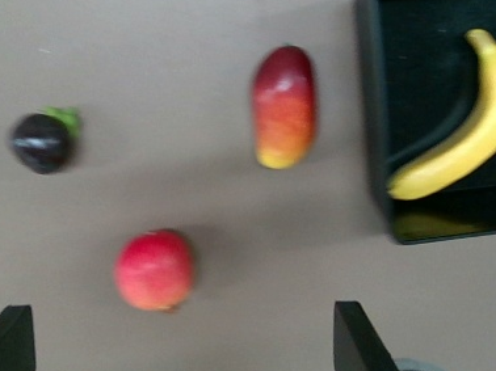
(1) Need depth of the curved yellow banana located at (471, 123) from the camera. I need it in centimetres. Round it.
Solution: 52 centimetres
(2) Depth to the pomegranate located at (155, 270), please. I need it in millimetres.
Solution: 493 millimetres
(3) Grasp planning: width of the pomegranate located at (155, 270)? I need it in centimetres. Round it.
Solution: 8 centimetres
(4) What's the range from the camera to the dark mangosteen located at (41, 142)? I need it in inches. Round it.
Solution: 19 inches
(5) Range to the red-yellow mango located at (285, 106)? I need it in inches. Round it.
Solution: 19 inches
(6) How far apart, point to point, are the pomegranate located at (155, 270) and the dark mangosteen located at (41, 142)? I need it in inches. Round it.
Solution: 7 inches
